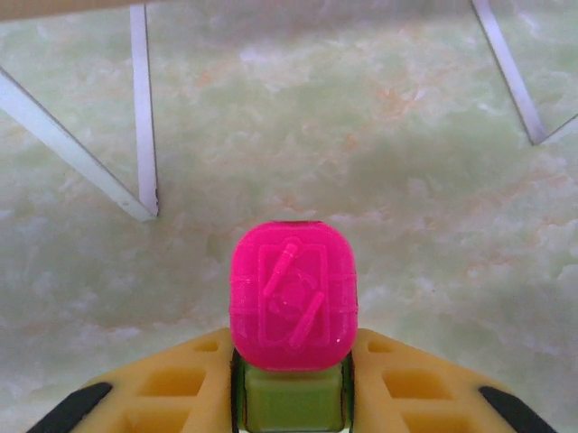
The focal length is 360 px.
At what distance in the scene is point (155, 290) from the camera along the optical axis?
222 millimetres

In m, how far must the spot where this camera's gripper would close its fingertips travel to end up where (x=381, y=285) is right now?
0.14

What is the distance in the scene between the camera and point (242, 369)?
7.5 centimetres

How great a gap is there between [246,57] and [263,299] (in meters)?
0.26

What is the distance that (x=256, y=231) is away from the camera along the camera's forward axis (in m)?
0.07

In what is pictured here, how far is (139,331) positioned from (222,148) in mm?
132

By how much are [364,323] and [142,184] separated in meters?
0.17

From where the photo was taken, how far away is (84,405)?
56mm

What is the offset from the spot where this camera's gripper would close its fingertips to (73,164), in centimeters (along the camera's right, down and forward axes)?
(-9.8, -5.3, 6.3)

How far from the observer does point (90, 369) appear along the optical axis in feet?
0.68

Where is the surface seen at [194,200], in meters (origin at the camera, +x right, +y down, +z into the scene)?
(-0.064, -0.011, 0.241)

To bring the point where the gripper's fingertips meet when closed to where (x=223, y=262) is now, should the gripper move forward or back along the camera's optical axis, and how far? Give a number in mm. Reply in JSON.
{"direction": "forward", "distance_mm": 133}

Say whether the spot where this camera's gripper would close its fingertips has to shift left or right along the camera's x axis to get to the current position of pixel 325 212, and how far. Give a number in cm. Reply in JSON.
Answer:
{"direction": "right", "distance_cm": 2.3}

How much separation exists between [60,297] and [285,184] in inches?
6.30

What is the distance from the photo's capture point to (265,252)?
6.8 cm

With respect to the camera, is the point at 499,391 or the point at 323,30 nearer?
the point at 499,391

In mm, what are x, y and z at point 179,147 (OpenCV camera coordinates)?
(-78, -49, 253)

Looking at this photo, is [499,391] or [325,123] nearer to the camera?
[499,391]

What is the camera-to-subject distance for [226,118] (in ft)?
0.85

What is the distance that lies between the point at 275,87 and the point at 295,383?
0.791 feet

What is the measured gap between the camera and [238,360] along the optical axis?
75mm

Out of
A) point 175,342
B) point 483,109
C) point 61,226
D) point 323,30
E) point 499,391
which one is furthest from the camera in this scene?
point 323,30

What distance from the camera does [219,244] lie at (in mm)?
231

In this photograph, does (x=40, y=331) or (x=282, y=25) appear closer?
(x=40, y=331)

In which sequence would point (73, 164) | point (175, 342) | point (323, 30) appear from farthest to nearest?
1. point (323, 30)
2. point (175, 342)
3. point (73, 164)

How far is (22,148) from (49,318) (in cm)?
12.5

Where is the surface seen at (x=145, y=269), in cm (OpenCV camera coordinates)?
(-9.1, 3.4, 22.6)
